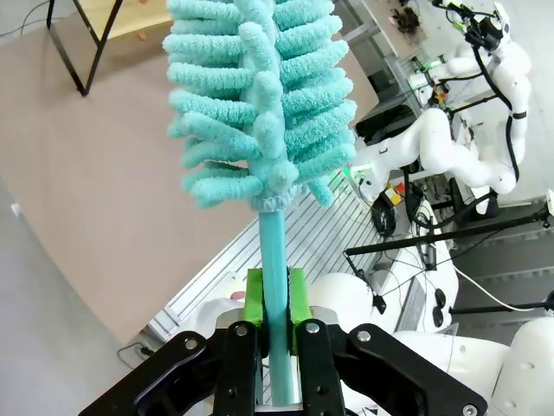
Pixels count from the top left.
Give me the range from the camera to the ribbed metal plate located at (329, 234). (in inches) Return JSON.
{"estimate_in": 41.0}

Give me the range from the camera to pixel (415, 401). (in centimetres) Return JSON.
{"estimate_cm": 7.9}

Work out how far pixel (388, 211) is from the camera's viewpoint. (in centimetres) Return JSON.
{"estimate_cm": 127.3}

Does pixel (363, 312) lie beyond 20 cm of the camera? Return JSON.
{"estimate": true}

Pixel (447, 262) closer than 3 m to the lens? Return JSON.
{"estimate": true}

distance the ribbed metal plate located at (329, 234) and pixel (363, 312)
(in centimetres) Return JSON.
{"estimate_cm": 58.9}

